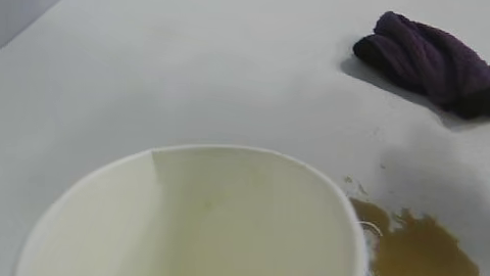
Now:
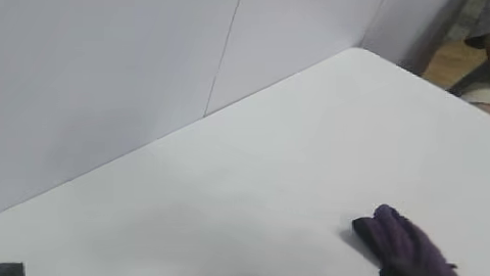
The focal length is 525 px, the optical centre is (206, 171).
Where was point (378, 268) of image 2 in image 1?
[403, 97]
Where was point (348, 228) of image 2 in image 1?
[349, 55]
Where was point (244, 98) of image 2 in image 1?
out of view
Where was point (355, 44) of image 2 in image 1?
out of view
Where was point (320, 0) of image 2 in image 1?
out of view
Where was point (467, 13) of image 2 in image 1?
out of view
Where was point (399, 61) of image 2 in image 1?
out of view
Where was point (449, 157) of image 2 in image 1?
out of view
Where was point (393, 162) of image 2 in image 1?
out of view
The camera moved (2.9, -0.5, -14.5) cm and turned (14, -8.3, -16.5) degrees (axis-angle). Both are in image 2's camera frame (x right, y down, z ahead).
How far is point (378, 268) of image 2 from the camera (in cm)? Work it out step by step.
Same point in image 1: (403, 97)
Lens distortion: small
Corrected for the turn = (403, 97) rotated by (-14, 8.3, 16.5) degrees = (492, 299)
Disparity in x = 492 − 378 = 114 px
Pixels from centre = 492 − 206 = 286 px
Depth = (focal length × move right − pixels from centre × move ahead) ÷ disparity = (525 × 2.9 − 286 × (-14.5)) ÷ 114 = (1522.5 − (-4147)) ÷ 114 = 5669.5 ÷ 114 = 49.7 cm
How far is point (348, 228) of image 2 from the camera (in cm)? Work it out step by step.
Same point in image 1: (349, 55)
Lens distortion: small
Corrected for the turn = (349, 55) rotated by (-14, 8.3, 16.5) degrees = (441, 239)
Disparity in x = 441 − 348 = 93 px
Pixels from centre = 441 − 206 = 235 px
Depth = (focal length × move right − pixels from centre × move ahead) ÷ disparity = (525 × 2.9 − 235 × (-14.5)) ÷ 93 = (1522.5 − (-3407.5)) ÷ 93 = 4930 ÷ 93 = 53.0 cm
